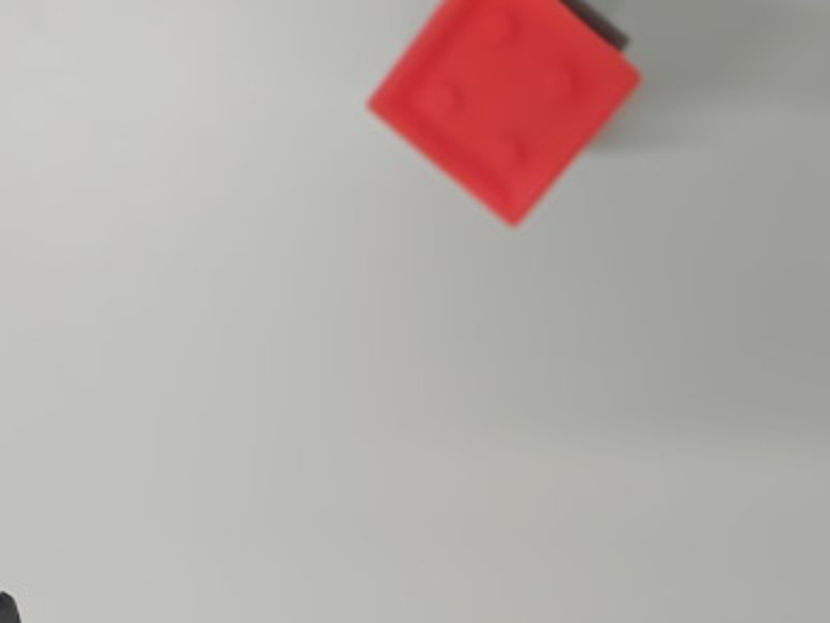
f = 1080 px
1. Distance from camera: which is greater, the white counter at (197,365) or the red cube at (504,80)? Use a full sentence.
Depth comparison of the white counter at (197,365) and the red cube at (504,80): the farther is the white counter.
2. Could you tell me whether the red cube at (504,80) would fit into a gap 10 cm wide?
Yep.
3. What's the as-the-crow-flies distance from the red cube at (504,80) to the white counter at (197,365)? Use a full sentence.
A straight line from the red cube at (504,80) to the white counter at (197,365) would be 20 cm long.
